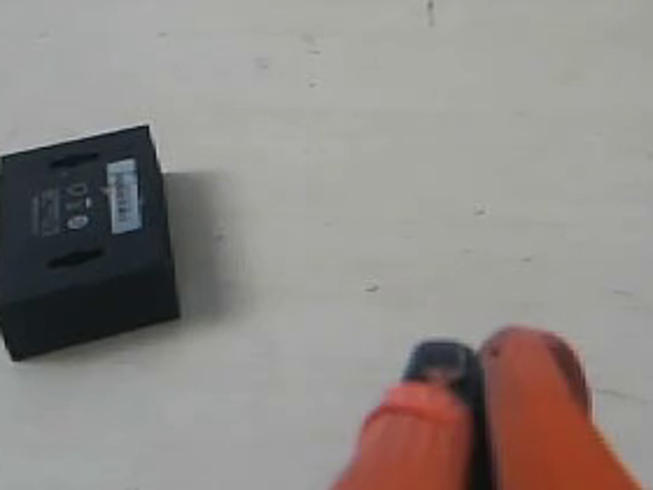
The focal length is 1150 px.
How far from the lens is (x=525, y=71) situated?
46.9 cm

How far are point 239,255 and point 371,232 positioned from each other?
0.046 m

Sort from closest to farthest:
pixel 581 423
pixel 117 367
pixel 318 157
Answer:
pixel 581 423, pixel 117 367, pixel 318 157

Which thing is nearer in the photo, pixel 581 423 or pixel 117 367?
pixel 581 423

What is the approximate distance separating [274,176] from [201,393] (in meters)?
0.104

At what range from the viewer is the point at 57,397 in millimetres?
371

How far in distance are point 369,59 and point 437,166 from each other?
8.3cm

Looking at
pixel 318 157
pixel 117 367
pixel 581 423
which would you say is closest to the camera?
pixel 581 423

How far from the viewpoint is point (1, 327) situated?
14.78 inches

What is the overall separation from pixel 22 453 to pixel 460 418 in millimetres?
278

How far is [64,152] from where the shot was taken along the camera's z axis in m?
0.427

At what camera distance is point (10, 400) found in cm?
37.3

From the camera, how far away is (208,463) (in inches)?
13.48

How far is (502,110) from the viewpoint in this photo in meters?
0.450

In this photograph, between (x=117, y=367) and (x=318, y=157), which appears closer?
(x=117, y=367)

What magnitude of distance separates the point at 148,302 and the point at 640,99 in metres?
0.204

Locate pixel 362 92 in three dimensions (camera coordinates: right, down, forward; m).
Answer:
(0.014, -0.063, 0.473)

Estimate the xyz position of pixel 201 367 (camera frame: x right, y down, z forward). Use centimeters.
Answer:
(-3.7, 3.7, 37.1)

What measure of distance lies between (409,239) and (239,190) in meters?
0.073

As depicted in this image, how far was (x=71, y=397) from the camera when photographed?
37.0 centimetres

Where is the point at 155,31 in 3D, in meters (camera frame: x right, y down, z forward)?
(-0.078, -0.098, 0.534)

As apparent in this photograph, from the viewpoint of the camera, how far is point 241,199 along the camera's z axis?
1.412 feet

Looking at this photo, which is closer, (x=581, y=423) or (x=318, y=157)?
(x=581, y=423)
